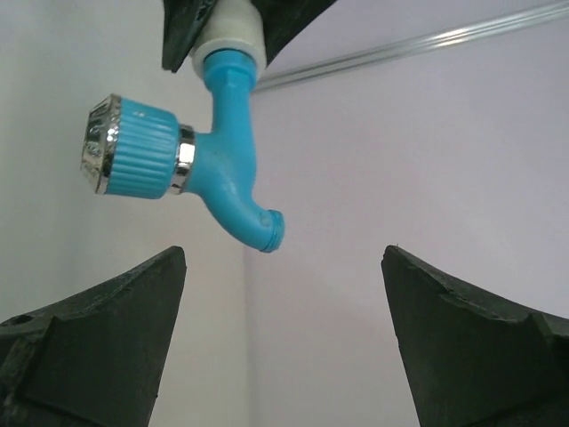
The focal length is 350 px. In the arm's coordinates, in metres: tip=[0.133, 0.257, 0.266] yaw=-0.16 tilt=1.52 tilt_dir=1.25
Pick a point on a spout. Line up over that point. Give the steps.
Spout: pixel (267, 229)
Going straight down, the gripper lands at: (262, 255)
Error right in the picture ≈ -0.005 m
Error up in the picture ≈ 0.009 m
Picture right, in the arm's axes = (cos(yaw), sin(yaw)) = (cos(-0.16), sin(-0.16)) = (0.987, -0.159)
Picture up, in the arm's axes = (-sin(yaw), cos(yaw)) = (0.159, 0.987)
Move = error right × picture right + error up × picture up = -0.005 × (0.987, -0.159) + 0.009 × (0.159, 0.987) = (-0.004, 0.010) m
New position = tip + move = (0.133, 0.257) + (-0.004, 0.010) = (0.129, 0.267) m
Distance to move = √((-0.004)² + 0.010²) = 0.011 m
Lined up to begin with (within 0.02 m)? 0.011 < 0.02, so yes
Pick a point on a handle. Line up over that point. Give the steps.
Handle: pixel (133, 147)
Going straight down, the gripper lands at: (262, 255)
Error right in the picture ≈ -0.054 m
Error up in the picture ≈ 0.026 m
Picture right, in the arm's axes = (cos(yaw), sin(yaw)) = (cos(-0.16), sin(-0.16)) = (0.987, -0.159)
Picture up, in the arm's axes = (-sin(yaw), cos(yaw)) = (0.159, 0.987)
Move = error right × picture right + error up × picture up = -0.054 × (0.987, -0.159) + 0.026 × (0.159, 0.987) = (-0.049, 0.034) m
New position = tip + move = (0.133, 0.257) + (-0.049, 0.034) = (0.084, 0.291) m
Distance to move = √((-0.049)² + 0.034²) = 0.060 m
Lined up to begin with (within 0.02 m)? 0.060 ≥ 0.02, so no
